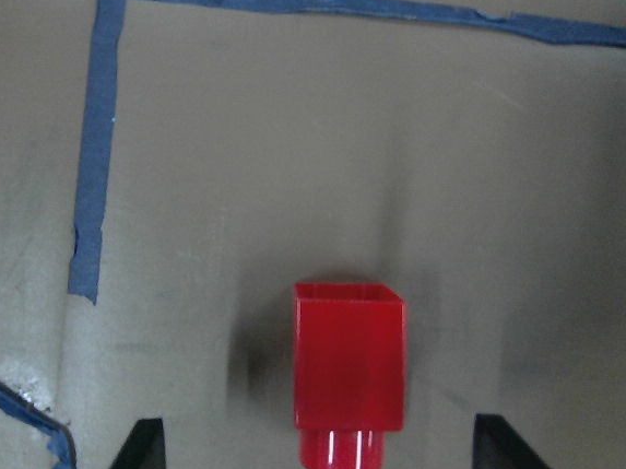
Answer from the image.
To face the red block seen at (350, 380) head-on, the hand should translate 0.008 m right and 0.022 m up.
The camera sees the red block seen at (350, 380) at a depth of 0.141 m.
